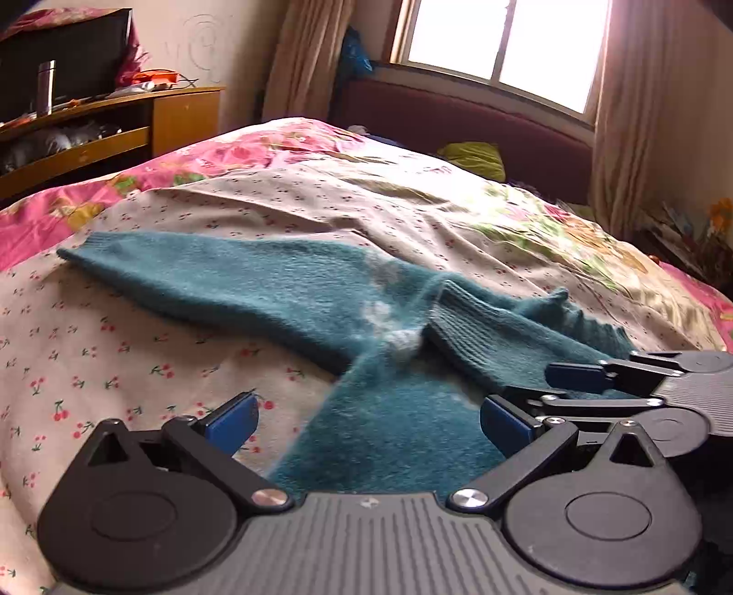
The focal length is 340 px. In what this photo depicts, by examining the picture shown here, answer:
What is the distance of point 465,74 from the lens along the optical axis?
1.742m

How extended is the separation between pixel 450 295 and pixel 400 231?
0.161 m

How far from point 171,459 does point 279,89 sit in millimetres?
2362

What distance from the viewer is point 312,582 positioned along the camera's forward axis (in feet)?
0.127

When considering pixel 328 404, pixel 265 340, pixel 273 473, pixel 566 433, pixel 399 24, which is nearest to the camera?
pixel 566 433

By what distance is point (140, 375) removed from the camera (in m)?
0.199

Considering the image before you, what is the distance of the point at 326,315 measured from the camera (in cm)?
25.3

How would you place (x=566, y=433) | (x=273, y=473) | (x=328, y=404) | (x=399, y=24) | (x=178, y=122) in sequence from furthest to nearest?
(x=399, y=24), (x=178, y=122), (x=328, y=404), (x=273, y=473), (x=566, y=433)

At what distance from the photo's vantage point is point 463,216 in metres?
0.569

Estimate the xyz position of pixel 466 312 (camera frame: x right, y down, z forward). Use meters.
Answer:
(0.090, -0.004, 0.305)

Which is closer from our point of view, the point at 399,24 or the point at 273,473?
the point at 273,473

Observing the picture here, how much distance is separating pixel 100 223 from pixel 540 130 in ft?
6.826

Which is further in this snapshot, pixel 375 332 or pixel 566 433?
pixel 375 332

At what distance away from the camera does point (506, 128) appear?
65.19 inches

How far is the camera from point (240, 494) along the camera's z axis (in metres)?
0.060

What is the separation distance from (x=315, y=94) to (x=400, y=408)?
2228 millimetres

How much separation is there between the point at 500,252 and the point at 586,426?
1.318ft

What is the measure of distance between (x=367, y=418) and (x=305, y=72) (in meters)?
2.243

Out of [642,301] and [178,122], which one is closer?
[642,301]

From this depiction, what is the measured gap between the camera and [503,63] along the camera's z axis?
64.72 inches

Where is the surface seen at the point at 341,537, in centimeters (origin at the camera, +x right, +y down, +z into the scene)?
(-0.5, 3.8, 5.0)

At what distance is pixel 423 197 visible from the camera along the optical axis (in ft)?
1.924

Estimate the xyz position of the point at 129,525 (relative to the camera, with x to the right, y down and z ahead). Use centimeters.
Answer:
(-4.4, 3.8, 4.2)
